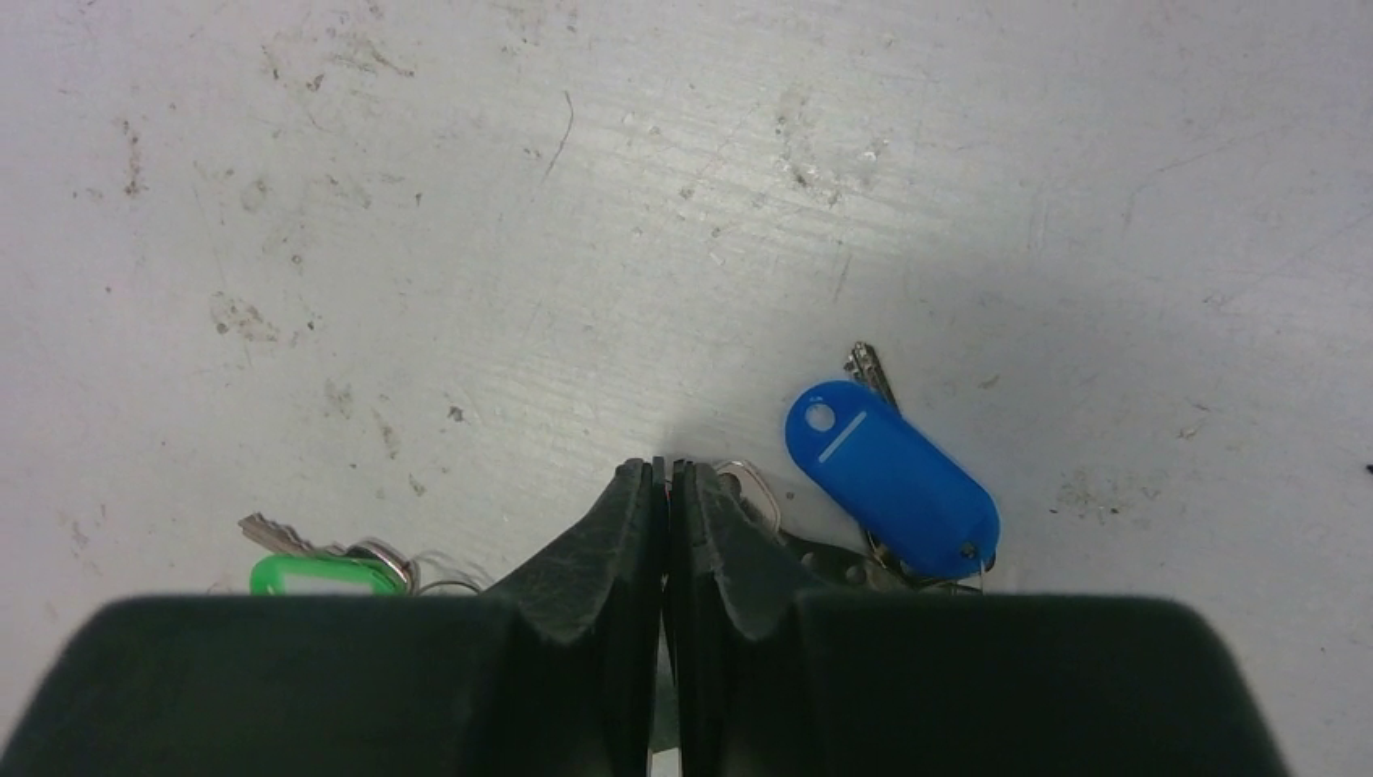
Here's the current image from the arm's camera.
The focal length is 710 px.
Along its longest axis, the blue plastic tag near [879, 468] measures 50mm.
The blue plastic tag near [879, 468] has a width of 21mm.
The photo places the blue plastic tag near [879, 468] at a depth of 141mm.
